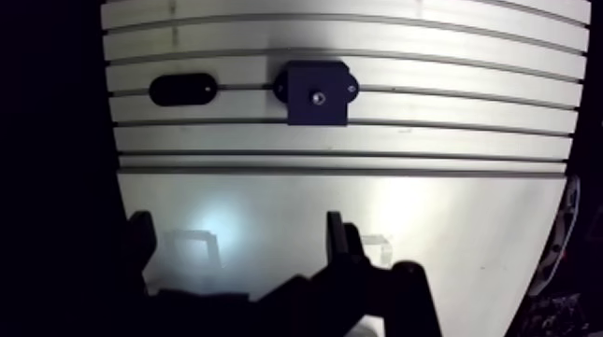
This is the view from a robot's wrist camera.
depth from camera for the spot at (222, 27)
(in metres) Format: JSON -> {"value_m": 0.464}
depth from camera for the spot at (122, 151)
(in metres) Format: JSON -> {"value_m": 0.541}
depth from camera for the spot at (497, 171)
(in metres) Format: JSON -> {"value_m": 0.540}
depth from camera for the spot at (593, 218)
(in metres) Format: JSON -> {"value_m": 1.676}
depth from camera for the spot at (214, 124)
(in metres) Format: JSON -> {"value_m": 0.520}
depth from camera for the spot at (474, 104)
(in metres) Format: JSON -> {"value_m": 0.498}
